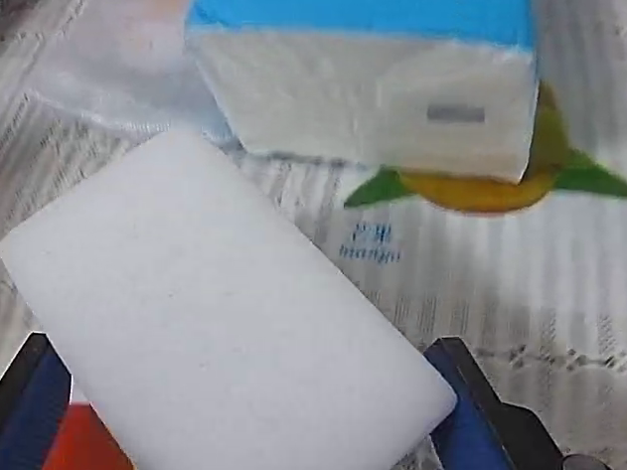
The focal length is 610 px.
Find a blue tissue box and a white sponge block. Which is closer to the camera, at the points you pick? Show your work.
Blue tissue box: pixel (362, 6), depth ≈ 13.9 cm
White sponge block: pixel (257, 391), depth ≈ 9.5 cm
Compare the depths: 9.5 < 13.9
Closer to the camera: white sponge block
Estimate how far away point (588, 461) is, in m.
0.07
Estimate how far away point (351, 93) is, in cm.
15.5
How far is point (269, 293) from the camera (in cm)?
10.5
